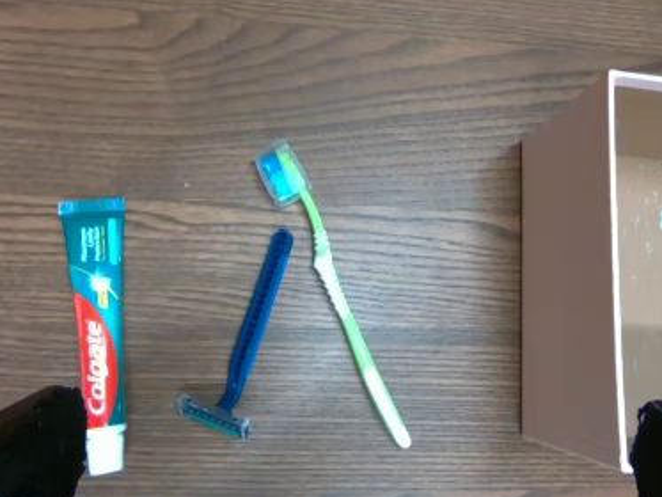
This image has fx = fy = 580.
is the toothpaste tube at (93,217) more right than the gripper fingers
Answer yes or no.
no
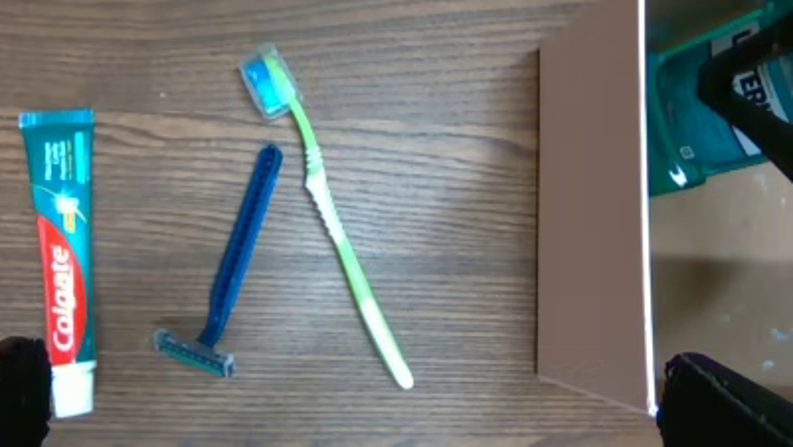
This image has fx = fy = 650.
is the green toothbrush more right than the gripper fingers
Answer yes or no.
no
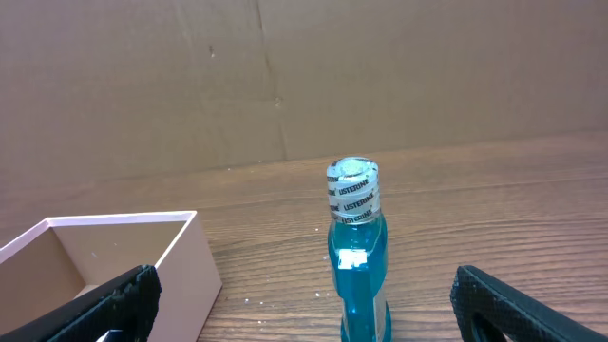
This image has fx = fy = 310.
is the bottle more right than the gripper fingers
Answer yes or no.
yes
